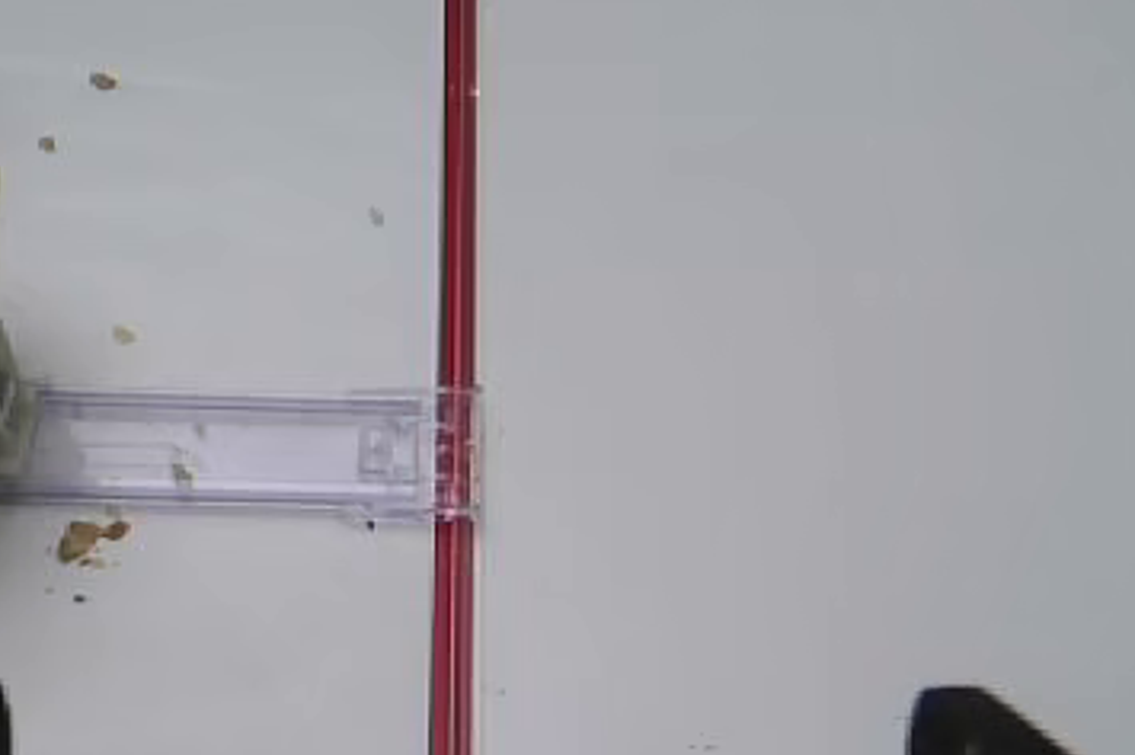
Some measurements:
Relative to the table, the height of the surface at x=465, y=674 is 0.000 m.
